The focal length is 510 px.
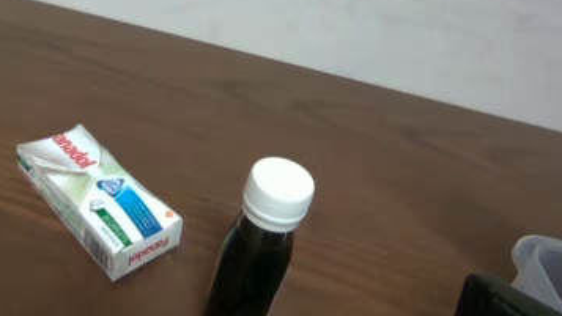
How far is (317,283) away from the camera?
13.46 inches

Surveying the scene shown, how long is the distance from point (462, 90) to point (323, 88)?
0.17 m

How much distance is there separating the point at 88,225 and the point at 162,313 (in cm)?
6.5

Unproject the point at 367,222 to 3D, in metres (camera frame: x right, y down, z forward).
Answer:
(0.064, 0.049, 0.410)

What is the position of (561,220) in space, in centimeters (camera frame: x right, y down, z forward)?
(24.1, 5.4, 49.1)

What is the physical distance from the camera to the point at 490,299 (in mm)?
92

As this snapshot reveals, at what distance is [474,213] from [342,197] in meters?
0.12

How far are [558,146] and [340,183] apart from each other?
0.32 meters

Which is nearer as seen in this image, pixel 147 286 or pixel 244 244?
pixel 244 244

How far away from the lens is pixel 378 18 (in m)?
0.58

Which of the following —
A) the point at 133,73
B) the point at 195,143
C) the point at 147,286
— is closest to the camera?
the point at 147,286

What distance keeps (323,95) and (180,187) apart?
0.805ft

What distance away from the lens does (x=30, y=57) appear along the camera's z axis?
1.528 feet

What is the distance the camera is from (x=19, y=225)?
30.2cm

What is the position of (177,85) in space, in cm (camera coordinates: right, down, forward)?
(-10.4, -7.2, 50.0)

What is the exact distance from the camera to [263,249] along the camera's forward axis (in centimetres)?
23.4

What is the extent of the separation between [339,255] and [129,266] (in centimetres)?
15.0

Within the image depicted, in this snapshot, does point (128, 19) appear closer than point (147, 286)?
No

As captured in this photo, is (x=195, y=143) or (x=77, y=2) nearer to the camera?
(x=195, y=143)

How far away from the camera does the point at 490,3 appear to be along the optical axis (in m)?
0.57

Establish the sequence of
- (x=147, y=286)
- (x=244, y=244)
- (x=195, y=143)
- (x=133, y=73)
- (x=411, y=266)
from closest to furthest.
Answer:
(x=244, y=244)
(x=147, y=286)
(x=411, y=266)
(x=195, y=143)
(x=133, y=73)

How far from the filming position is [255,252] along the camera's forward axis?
0.23 metres

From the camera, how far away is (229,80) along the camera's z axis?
1.758ft
